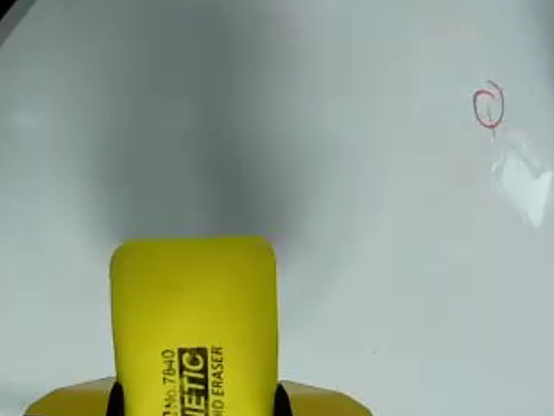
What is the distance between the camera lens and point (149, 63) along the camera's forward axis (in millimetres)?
192

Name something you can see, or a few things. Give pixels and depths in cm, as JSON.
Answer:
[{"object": "eraser", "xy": [190, 321], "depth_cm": 9.2}]

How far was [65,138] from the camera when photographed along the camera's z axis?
0.180 meters

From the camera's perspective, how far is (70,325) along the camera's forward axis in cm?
17.3

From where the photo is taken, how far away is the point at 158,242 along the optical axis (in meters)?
0.095

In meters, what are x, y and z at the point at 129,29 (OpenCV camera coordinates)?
(-0.081, -0.106, 0.192)

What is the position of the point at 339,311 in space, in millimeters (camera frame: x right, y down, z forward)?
(36, 55, 201)

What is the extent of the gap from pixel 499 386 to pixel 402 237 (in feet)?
0.477

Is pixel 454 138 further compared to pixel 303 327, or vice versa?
pixel 454 138

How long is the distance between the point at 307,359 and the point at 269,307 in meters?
0.113

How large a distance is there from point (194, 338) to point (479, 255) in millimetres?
203

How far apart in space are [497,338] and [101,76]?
0.304 metres

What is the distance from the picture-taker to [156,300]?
9.1cm

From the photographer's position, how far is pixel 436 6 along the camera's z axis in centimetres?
23.5

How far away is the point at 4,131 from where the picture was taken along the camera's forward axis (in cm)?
17.3

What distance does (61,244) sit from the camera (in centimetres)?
17.6

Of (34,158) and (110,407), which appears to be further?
(34,158)

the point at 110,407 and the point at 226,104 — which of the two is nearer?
the point at 110,407
